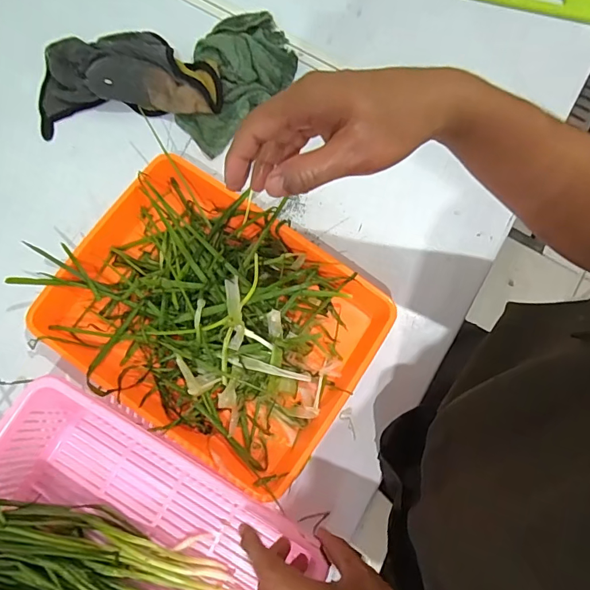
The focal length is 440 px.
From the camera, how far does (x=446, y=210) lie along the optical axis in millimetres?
530

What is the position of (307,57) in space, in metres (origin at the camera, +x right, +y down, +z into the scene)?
(0.016, -0.305, 0.564)

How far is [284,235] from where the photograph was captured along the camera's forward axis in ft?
1.553

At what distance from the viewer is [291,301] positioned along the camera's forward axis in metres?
0.458

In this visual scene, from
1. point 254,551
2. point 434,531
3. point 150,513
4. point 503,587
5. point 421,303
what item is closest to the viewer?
point 503,587

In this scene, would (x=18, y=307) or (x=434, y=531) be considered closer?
(x=434, y=531)

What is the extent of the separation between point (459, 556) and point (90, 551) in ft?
1.123

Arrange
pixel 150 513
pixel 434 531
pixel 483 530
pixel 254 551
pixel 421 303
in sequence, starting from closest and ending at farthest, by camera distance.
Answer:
pixel 483 530 → pixel 434 531 → pixel 254 551 → pixel 150 513 → pixel 421 303

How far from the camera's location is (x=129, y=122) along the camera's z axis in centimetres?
54.1

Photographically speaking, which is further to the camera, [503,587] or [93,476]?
[93,476]

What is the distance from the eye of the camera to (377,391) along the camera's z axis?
48.3 centimetres

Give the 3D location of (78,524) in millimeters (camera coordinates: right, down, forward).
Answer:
(-209, 222, 424)

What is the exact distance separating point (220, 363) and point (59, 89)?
396 millimetres

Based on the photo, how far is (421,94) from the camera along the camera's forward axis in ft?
0.870

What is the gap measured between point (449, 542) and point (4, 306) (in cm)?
49.2

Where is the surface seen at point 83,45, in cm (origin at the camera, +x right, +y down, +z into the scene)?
(-26.1, -30.8, 54.1)

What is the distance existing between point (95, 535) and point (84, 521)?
17mm

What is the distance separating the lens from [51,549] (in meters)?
0.402

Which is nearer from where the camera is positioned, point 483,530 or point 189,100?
point 483,530

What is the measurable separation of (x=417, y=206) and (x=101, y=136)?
39.4 cm

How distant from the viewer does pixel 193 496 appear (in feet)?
1.498

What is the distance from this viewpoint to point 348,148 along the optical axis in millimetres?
272

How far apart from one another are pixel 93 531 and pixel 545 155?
50.5 centimetres
